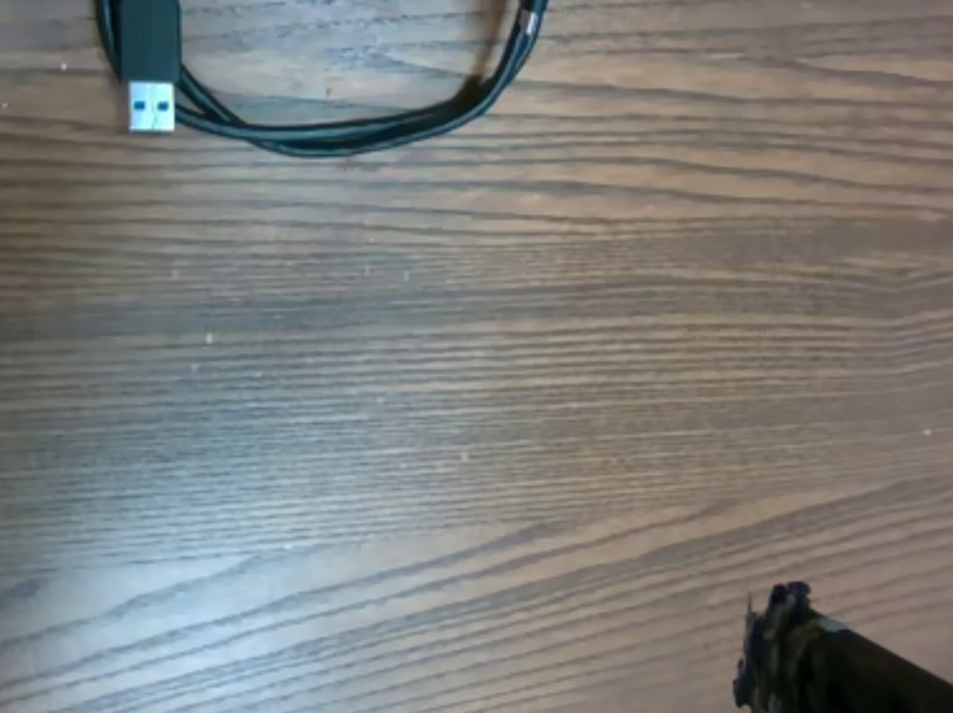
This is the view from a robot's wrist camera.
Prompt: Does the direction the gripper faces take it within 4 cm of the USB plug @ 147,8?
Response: No.

